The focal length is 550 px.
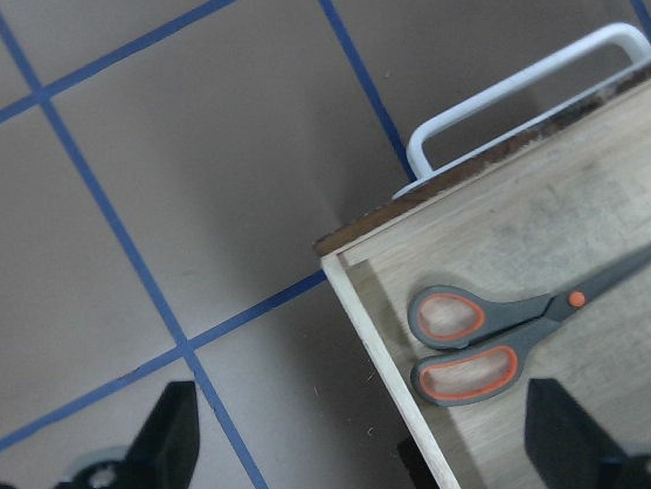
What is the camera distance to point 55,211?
0.42m

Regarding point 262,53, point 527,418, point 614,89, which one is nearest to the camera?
point 527,418

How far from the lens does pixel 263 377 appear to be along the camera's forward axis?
433 mm

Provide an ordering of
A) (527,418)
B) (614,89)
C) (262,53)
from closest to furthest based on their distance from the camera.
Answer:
(527,418) < (614,89) < (262,53)

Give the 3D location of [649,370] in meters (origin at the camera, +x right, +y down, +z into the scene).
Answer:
(0.189, 0.073, 0.318)

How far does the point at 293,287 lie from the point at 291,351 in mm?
51

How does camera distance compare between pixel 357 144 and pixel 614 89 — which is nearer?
pixel 614 89

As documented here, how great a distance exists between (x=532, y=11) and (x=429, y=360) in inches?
11.39

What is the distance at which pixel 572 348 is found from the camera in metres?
0.32

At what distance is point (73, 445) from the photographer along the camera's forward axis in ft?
1.40

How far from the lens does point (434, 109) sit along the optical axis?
16.84 inches

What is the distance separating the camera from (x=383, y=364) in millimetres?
298

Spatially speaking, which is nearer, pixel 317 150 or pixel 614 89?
pixel 614 89

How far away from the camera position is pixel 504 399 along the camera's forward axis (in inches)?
12.60

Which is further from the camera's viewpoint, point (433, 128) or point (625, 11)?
point (625, 11)

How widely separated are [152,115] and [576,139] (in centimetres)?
29.6

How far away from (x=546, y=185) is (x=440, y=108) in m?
0.13

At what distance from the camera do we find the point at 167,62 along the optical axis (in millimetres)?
414

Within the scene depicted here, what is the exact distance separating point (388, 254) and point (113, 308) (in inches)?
8.98

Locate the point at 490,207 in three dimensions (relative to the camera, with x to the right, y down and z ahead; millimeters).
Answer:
(97, -22, 324)

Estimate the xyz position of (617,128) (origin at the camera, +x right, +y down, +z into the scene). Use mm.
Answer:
(171, -68, 321)

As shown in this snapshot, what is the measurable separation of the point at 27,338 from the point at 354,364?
0.26 m

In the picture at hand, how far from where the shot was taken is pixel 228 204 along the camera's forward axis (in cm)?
42.3
